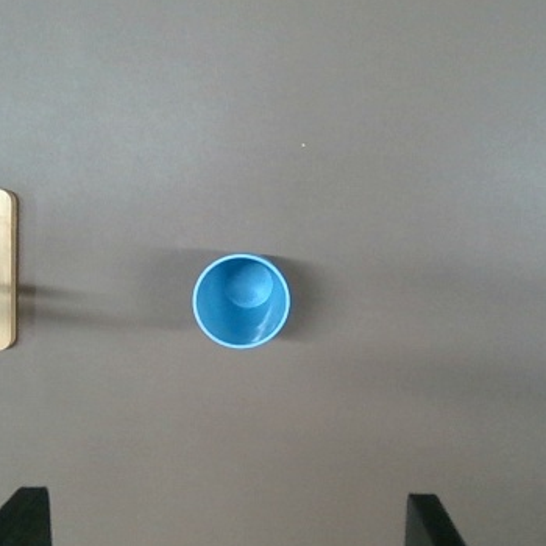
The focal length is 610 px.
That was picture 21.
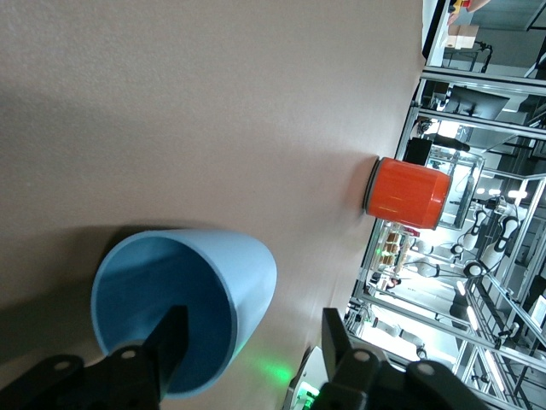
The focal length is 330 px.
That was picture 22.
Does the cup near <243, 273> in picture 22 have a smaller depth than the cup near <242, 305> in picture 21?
Yes.
